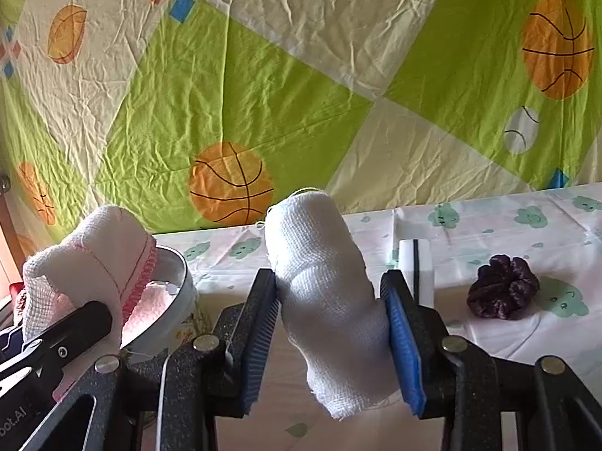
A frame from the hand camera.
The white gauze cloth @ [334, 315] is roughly 3.2 centimeters across.
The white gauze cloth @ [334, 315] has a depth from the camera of 10.1 centimeters.
